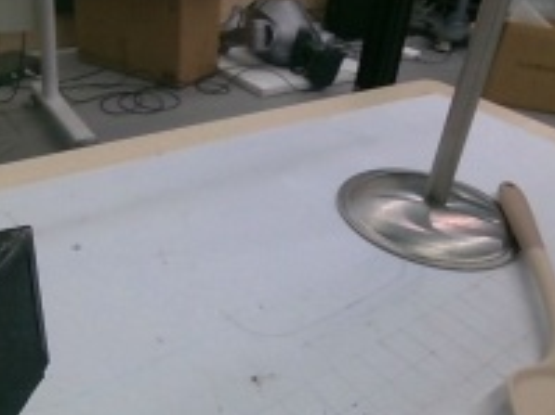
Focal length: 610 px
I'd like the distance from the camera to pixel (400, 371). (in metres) approx. 0.33 m
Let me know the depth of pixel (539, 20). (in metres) approx. 2.70 m
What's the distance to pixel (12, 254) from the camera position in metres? approx. 0.08 m
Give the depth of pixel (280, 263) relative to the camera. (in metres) approx. 0.40 m
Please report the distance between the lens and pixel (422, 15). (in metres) approx. 3.77 m
